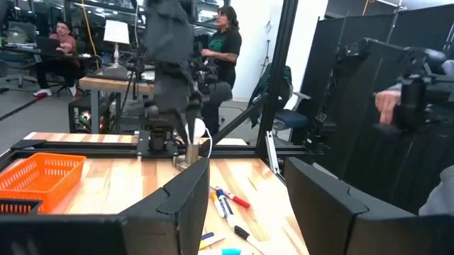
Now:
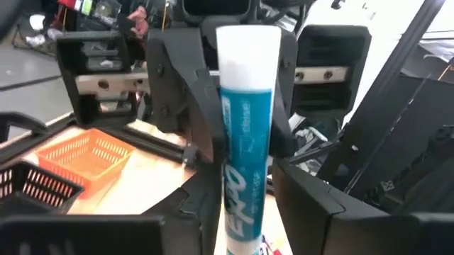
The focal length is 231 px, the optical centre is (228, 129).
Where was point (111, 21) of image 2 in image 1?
[30, 47]
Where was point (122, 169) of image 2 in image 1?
[79, 178]
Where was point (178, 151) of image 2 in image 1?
[131, 148]
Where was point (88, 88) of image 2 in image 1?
out of view
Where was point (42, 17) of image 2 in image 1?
out of view
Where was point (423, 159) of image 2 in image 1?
[336, 86]
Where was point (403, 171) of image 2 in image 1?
[327, 101]
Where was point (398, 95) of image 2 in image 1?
[330, 39]
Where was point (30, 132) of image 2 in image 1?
out of view
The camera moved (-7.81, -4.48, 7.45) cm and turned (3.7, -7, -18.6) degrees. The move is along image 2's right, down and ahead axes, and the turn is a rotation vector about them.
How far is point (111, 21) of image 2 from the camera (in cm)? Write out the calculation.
In image 1: (30, 47)
Lens distortion: small
Without the rotation = (30, 47) rotated by (-3.7, 7, 18.6) degrees = (108, 21)
Parallax in x = 108 - 111 = -3 px, too small to triangulate
Depth ≈ 374.1 cm
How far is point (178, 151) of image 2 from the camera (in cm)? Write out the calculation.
In image 1: (131, 148)
Lens distortion: small
Without the rotation = (131, 148) rotated by (-3.7, 7, 18.6) degrees = (159, 135)
Parallax in x = 159 - 178 = -19 px
Pixels from centre = 159 - 228 = -69 px
Depth = (focal length · move right - pixels from centre · move ahead) / parallax = (231 · (-7.81) - (-69) · 7.45) / (-19) = (-1804.11 - (-514.05)) / (-19) = -1290.06 / (-19) = 67.9 cm
